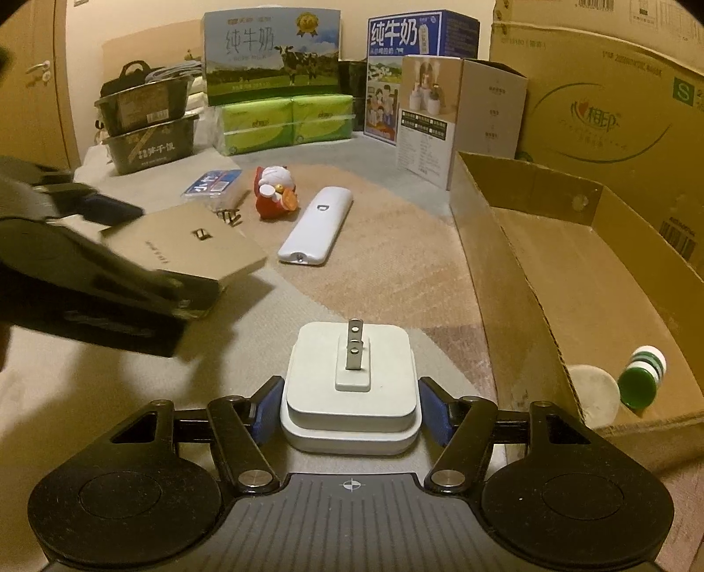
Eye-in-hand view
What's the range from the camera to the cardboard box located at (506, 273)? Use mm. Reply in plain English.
The cardboard box located at (506, 273) lies at roughly 166mm from the camera.
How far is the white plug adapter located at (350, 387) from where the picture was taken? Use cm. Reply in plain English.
The white plug adapter located at (350, 387) is at a depth of 11.8cm.
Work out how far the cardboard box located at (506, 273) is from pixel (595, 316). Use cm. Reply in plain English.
The straight-line distance between the cardboard box located at (506, 273) and pixel (595, 316) is 12.7cm.
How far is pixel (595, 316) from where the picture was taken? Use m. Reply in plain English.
The camera sees pixel (595, 316) at a depth of 0.215m.
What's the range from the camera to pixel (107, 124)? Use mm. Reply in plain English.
The estimated depth of pixel (107, 124) from the camera is 428mm.
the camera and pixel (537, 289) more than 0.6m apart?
no
